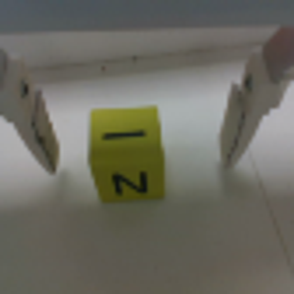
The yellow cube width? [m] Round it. about 0.03 m
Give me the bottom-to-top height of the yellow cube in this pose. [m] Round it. about 0.03 m
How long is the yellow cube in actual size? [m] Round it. about 0.05 m
